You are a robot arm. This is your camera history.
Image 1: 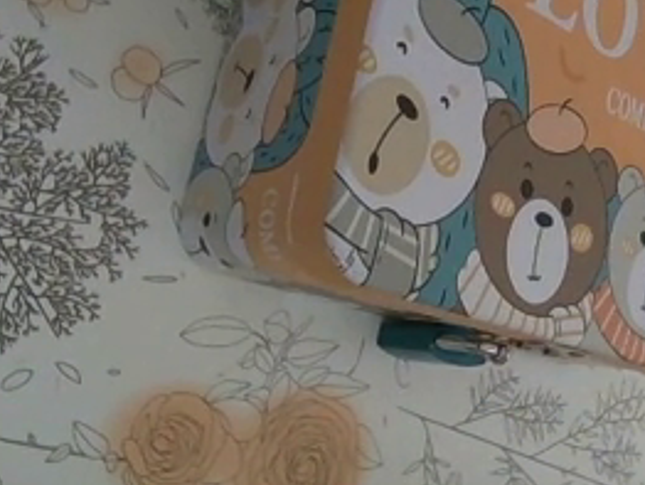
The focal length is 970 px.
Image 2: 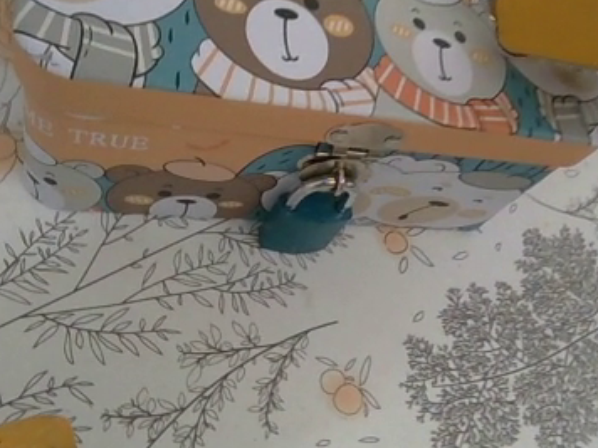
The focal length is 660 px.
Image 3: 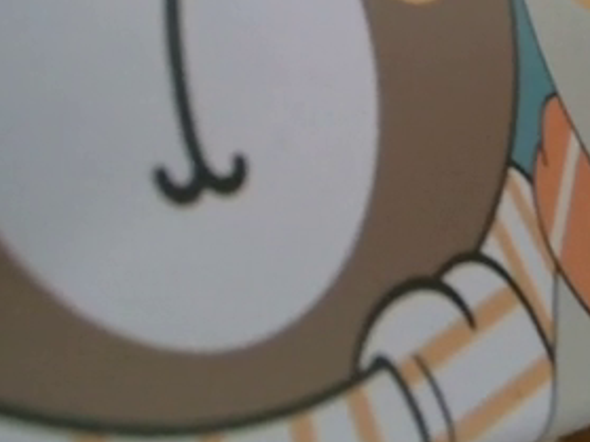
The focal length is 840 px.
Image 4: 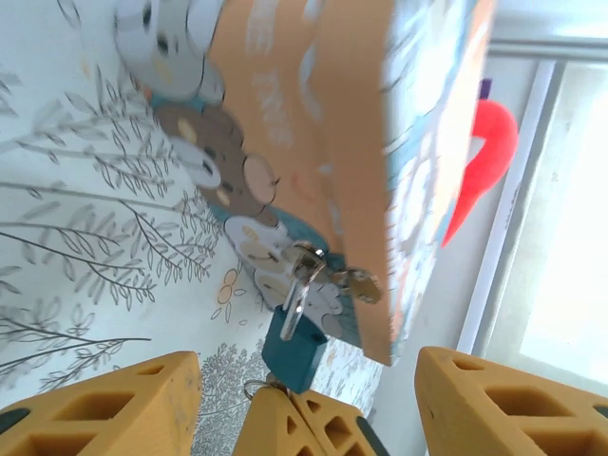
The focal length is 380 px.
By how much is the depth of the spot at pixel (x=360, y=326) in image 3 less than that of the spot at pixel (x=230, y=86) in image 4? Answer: 4.4 cm
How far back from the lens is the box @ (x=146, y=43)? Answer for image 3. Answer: 3.4 cm
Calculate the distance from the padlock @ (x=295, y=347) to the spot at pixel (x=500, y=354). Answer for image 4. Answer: 69.5 cm
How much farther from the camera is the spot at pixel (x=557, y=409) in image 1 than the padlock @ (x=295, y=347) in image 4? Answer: 21.0 cm
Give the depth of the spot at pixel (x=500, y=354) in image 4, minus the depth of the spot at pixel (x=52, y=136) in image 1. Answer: 44.4 cm
